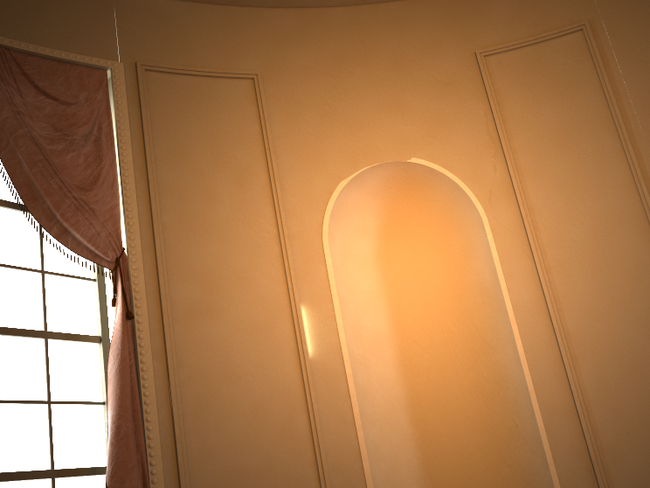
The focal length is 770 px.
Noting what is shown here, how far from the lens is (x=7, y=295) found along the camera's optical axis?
360 cm

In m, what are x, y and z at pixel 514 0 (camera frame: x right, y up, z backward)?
(1.19, 1.54, -4.81)

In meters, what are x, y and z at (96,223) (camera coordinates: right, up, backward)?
(-1.09, 0.10, -3.85)

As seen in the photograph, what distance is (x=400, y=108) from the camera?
4635 mm

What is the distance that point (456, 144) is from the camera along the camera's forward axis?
4.54m

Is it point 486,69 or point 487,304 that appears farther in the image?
point 486,69

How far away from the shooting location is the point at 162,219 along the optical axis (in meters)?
4.02

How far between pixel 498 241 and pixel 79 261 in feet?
7.19

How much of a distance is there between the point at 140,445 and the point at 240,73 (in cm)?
218

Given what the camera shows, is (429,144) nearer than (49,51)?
No

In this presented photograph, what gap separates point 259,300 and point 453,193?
1344 millimetres

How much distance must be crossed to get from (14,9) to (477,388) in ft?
10.4

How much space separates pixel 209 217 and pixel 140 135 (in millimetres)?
558

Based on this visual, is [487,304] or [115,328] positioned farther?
[487,304]

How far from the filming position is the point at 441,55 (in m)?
4.76

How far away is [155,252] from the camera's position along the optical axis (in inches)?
155

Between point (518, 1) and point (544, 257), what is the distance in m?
1.70

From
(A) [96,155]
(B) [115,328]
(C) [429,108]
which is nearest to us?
(B) [115,328]

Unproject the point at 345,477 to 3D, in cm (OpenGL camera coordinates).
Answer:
(10, -114, -377)

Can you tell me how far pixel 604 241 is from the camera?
4.18m

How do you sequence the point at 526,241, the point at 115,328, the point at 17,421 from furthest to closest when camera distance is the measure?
the point at 526,241, the point at 115,328, the point at 17,421

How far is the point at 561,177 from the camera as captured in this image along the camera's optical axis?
14.3ft

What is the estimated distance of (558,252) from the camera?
4226mm
